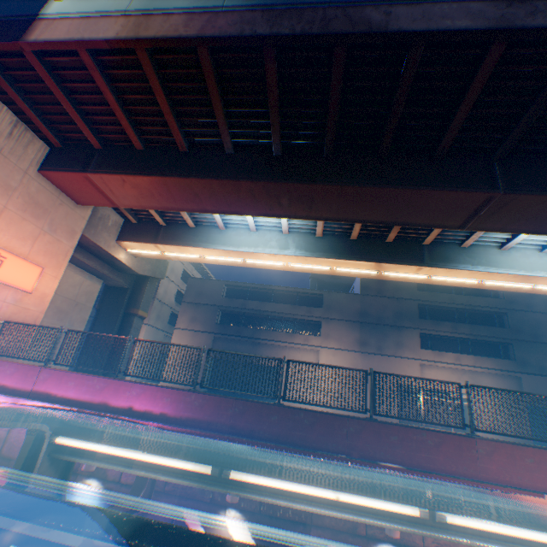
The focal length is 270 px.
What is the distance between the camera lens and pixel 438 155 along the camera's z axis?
8.80m

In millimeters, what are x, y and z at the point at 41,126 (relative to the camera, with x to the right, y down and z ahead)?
(-8544, -5429, 10070)

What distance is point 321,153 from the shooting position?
9.53 meters

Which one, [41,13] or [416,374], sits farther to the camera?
[416,374]

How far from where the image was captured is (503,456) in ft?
21.1

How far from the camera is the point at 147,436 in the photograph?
354 cm

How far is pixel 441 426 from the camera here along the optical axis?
25922mm

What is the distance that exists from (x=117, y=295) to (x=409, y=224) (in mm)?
18586

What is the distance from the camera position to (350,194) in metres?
9.22

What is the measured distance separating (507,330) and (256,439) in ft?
99.9

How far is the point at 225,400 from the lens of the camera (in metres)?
7.46

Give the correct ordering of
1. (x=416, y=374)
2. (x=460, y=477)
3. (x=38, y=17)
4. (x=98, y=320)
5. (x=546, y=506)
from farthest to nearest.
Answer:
(x=416, y=374) > (x=98, y=320) > (x=38, y=17) > (x=460, y=477) > (x=546, y=506)

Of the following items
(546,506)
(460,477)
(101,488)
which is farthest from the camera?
(101,488)

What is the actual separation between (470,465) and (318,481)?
18.1ft

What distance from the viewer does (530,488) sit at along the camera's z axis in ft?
20.2

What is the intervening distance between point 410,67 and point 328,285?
5170 centimetres

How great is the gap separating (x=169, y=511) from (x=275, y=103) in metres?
11.2

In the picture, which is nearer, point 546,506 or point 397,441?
point 546,506

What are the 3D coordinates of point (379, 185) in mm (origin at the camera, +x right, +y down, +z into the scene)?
(3392, -2815, 8789)

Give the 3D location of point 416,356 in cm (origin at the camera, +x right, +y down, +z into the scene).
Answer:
(1387, 807, 2650)

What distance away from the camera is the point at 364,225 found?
13.5 m

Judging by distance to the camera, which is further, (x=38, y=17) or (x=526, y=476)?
(x=38, y=17)

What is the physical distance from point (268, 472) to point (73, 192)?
42.8ft
